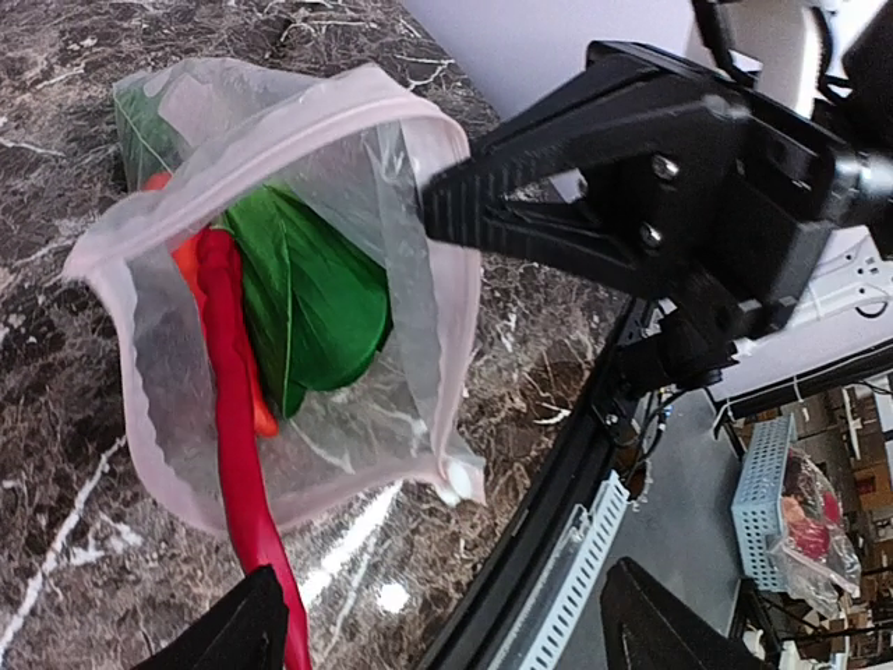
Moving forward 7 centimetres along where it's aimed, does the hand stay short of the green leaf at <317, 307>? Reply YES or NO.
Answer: YES.
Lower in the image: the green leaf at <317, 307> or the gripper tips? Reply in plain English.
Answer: The gripper tips are lower in the image.
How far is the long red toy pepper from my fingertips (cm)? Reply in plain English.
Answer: The long red toy pepper sits 9.2 centimetres from the gripper's fingertips.
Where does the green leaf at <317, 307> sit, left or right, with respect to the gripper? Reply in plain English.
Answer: Aligning the TCP with the green leaf at <317, 307> requires a shift to the left.
